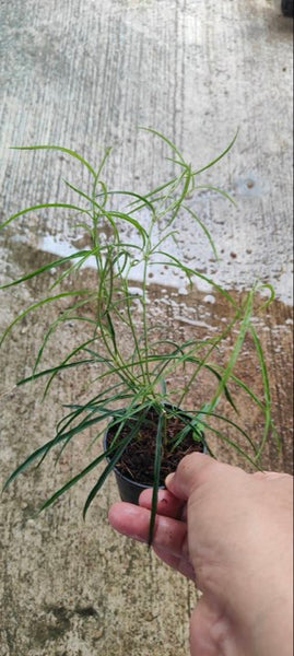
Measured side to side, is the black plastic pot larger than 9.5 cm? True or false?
False
